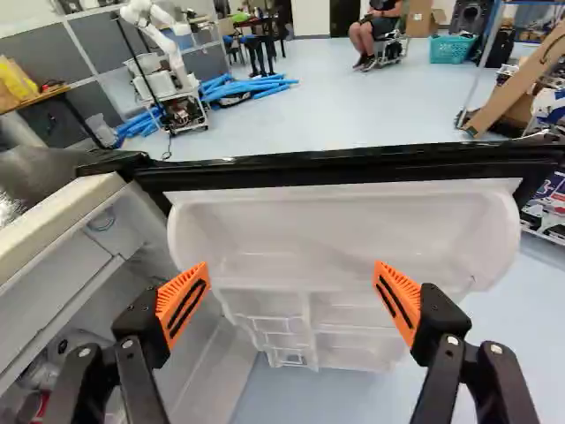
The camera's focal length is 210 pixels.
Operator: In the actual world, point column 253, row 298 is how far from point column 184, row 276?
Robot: approximately 9.9 inches
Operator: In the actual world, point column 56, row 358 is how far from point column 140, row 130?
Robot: approximately 118.9 inches
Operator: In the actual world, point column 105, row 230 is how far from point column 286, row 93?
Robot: approximately 134.4 inches
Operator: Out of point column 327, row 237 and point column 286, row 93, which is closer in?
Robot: point column 327, row 237
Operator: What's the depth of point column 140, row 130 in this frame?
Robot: approximately 102.2 inches
